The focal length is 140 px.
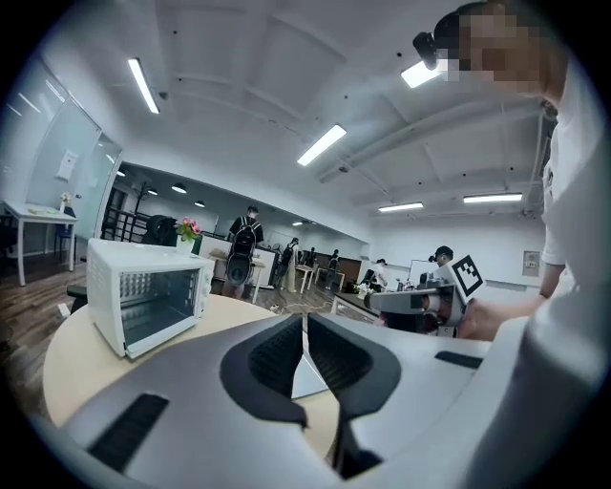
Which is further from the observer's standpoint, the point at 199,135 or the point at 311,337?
the point at 199,135

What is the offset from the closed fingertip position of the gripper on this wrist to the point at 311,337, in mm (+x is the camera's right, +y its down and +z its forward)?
(-3, 17, -12)

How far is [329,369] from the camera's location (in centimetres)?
7.8

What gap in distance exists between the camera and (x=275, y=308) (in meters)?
2.483

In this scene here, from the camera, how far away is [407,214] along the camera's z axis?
13.769 ft

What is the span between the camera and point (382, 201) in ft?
13.663

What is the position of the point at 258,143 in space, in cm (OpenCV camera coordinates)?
(-115.6, -248.0, 304.1)

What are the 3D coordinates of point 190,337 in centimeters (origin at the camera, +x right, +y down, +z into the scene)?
(-41.2, 33.5, 38.2)

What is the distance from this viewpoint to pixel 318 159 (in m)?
3.382

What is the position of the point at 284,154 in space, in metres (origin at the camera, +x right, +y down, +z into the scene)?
(-0.551, -2.343, 3.373)

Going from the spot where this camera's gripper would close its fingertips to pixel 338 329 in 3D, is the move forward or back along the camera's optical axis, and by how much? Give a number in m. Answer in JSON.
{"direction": "back", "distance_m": 0.032}

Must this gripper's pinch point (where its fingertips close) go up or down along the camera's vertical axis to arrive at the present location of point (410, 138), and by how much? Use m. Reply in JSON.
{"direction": "up", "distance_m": 1.851}

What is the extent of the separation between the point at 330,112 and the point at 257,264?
305.8cm

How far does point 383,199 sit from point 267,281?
412.9 centimetres

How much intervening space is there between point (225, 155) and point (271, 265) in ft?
9.520

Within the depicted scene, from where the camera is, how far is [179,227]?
45.7cm

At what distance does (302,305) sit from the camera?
122.95 inches

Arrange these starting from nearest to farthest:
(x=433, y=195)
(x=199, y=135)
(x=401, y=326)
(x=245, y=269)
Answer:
(x=401, y=326), (x=245, y=269), (x=199, y=135), (x=433, y=195)

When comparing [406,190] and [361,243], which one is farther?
[361,243]

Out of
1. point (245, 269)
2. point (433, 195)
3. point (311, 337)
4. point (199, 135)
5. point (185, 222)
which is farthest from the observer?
point (433, 195)

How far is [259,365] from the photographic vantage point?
5.9 centimetres

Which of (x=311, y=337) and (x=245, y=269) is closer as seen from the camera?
(x=311, y=337)

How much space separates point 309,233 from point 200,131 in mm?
4476

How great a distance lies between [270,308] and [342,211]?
3.591 m

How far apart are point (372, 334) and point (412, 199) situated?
478.1cm

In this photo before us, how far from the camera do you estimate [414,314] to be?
171 mm

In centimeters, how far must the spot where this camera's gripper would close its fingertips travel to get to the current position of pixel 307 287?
468.7
